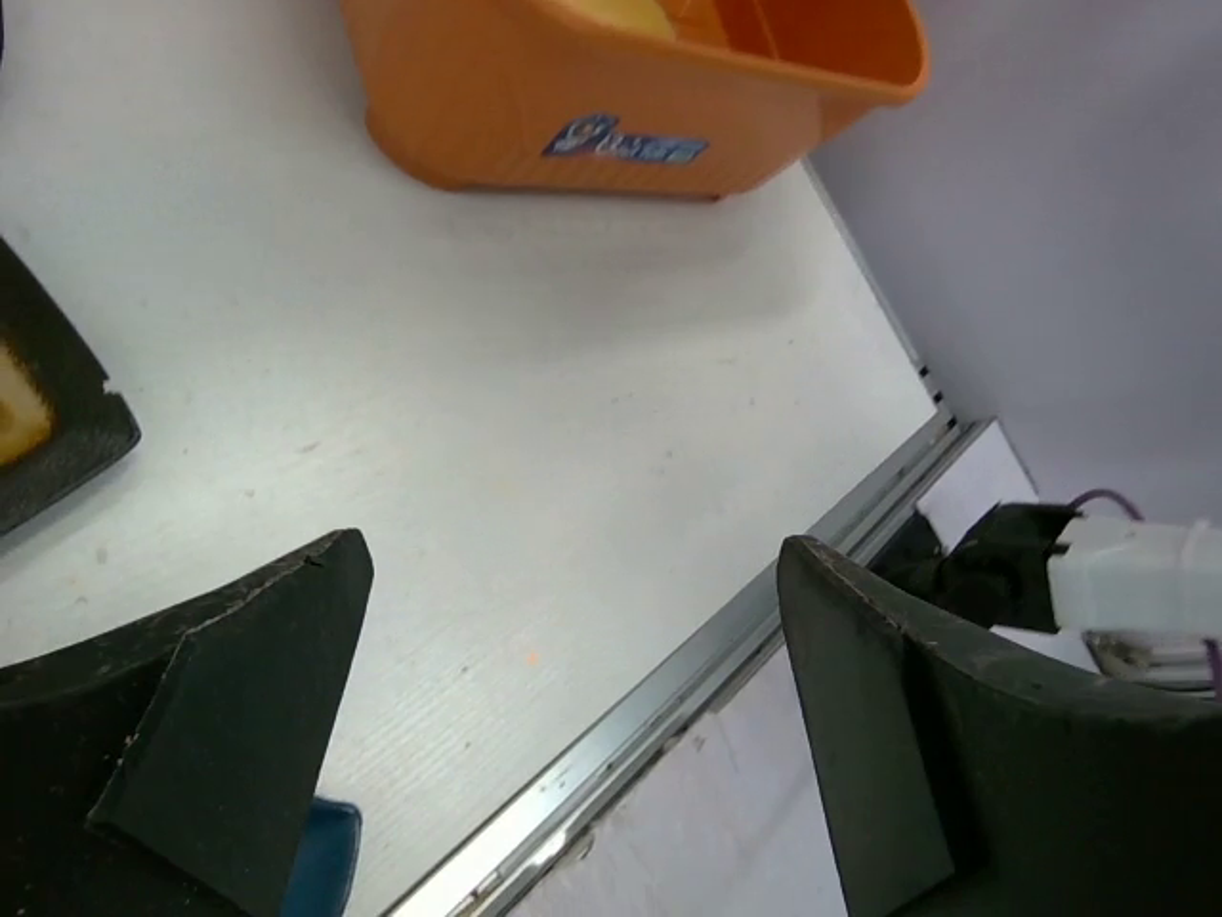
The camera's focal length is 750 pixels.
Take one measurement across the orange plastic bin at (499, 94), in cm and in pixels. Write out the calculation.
Real size ≈ 34.5 cm
Edge pixels: (369, 98), (911, 98)
Size in pixels = 911 - 369 = 542 px
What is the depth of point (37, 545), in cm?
30.7
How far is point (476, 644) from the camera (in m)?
0.400
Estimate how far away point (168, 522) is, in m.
0.335
